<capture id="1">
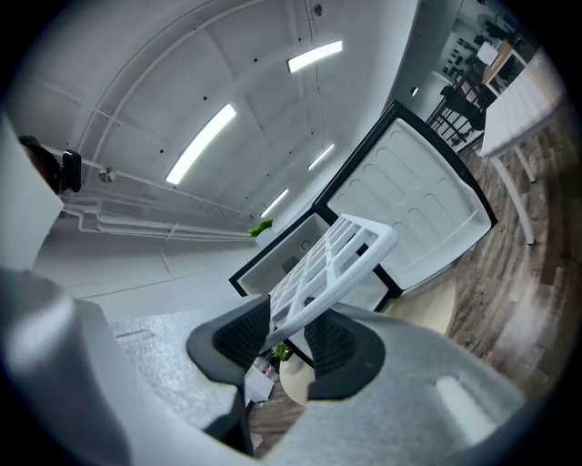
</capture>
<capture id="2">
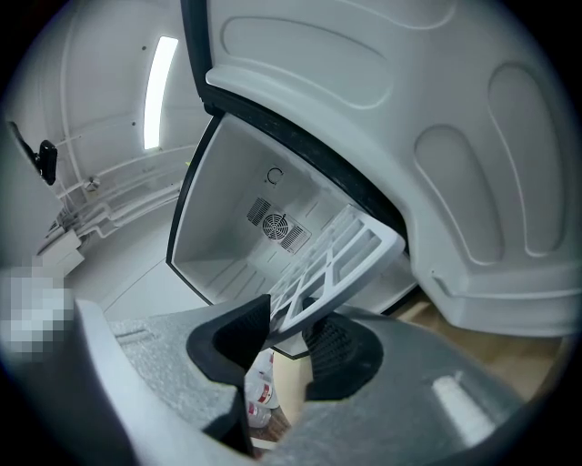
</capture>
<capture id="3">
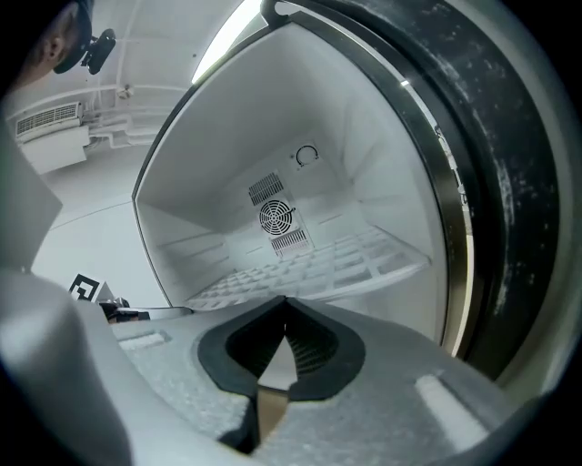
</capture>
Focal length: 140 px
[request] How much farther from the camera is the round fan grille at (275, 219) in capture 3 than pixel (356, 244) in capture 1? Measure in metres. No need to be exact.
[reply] 0.2 m
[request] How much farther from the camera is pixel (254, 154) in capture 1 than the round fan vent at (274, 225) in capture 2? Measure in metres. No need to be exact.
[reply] 2.7 m
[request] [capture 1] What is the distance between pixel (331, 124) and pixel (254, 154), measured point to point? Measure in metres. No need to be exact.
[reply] 3.0 m
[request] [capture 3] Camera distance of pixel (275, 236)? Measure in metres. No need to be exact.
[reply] 0.3 m
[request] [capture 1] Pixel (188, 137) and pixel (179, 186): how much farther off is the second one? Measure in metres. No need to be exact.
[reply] 0.5 m
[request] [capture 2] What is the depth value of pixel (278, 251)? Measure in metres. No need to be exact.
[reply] 0.4 m
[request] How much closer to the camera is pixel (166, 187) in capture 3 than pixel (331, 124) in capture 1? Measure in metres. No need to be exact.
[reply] 3.6 m
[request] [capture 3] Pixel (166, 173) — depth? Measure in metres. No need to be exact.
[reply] 0.2 m
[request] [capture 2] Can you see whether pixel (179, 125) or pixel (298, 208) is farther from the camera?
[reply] Pixel (179, 125)
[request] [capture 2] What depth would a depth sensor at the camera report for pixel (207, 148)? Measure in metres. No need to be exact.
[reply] 0.2 m
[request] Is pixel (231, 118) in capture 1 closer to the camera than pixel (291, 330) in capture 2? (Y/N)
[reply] N
